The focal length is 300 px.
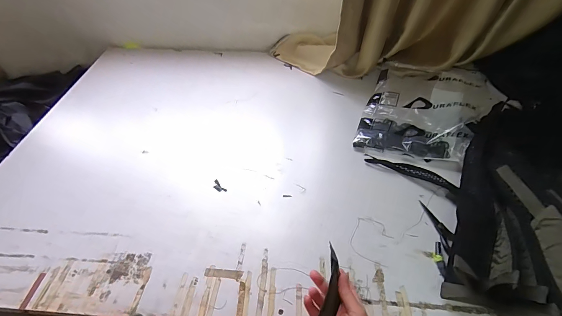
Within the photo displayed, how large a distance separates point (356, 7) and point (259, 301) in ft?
2.386

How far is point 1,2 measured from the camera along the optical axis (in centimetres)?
111.6

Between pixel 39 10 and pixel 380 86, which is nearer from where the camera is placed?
pixel 380 86

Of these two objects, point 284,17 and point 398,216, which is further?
point 284,17

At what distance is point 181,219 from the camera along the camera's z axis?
60.9 cm

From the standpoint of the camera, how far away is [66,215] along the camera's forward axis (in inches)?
24.34

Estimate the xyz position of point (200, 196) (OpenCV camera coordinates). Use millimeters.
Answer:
(-175, 84, 646)

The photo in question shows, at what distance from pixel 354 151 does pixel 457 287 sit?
34.8 centimetres

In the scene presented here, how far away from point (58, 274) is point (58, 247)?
64 mm

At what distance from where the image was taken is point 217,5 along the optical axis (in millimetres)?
993

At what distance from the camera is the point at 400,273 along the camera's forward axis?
1.742 feet

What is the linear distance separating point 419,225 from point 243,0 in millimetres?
856

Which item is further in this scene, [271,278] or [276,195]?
[276,195]

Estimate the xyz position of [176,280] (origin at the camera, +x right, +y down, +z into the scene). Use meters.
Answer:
(-0.186, 0.219, 0.529)

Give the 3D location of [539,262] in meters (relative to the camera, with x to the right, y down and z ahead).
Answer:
(0.381, 0.153, 0.437)

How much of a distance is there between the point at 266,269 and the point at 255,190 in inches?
7.11

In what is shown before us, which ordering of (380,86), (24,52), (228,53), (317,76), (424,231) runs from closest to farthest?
(424,231) < (380,86) < (317,76) < (228,53) < (24,52)

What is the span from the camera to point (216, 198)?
642mm

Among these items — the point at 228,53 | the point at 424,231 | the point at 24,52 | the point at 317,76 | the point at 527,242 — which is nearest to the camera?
the point at 527,242

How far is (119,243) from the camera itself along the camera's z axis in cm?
57.4

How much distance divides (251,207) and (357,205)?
0.734 ft

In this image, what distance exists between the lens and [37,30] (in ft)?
4.064

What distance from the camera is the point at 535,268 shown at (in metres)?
0.434
